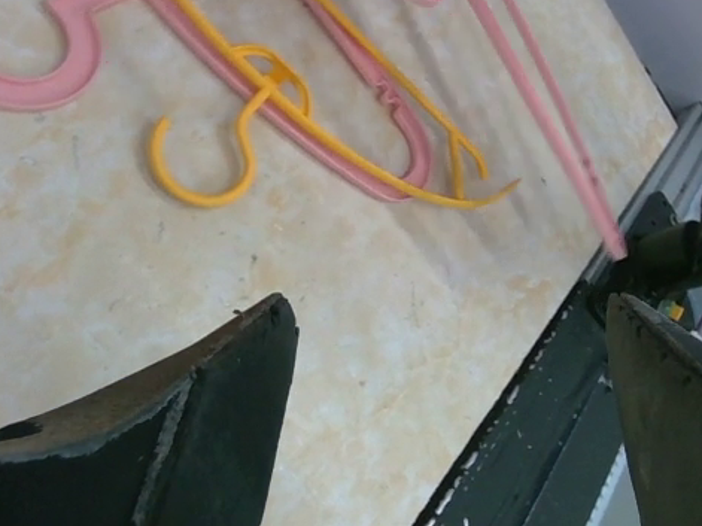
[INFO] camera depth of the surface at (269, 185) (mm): 403
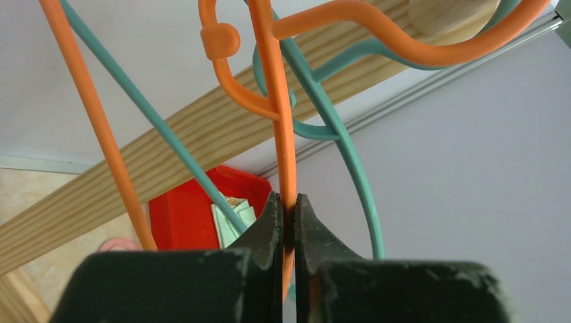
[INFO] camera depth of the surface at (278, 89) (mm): 106
